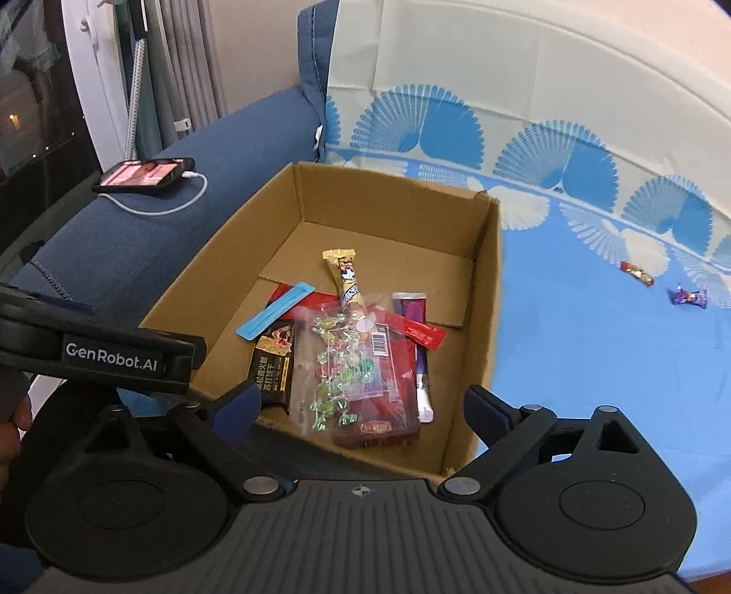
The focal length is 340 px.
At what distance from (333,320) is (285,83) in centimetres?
84.4

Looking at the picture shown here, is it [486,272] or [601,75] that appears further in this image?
[601,75]

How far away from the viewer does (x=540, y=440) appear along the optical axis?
71 mm

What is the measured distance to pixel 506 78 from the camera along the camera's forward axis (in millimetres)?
497

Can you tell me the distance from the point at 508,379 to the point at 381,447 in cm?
17.1

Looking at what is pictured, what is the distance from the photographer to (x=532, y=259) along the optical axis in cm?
49.3

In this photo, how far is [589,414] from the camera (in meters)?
0.317

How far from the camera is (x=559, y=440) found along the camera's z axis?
7.7cm

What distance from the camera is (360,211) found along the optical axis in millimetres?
466

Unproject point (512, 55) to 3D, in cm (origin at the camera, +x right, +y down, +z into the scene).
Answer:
(27.8, -46.6, 46.4)

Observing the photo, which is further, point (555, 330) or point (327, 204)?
point (327, 204)

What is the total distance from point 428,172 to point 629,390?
1.759 feet

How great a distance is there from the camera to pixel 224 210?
0.430 metres

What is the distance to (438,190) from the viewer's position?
1.317ft

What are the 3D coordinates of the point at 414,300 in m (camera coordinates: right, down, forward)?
(0.060, -0.006, 0.399)

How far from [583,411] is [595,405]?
0.021 metres

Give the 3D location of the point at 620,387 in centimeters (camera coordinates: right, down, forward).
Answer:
(32.7, 10.4, 33.6)

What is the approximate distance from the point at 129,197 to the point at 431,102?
21.76 inches

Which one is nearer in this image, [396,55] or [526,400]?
[526,400]

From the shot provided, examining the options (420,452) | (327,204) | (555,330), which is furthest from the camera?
(327,204)

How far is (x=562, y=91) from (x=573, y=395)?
541 mm

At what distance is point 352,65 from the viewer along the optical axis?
1.849 feet

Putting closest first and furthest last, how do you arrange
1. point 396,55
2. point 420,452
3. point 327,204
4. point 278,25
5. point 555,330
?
point 420,452
point 555,330
point 327,204
point 396,55
point 278,25
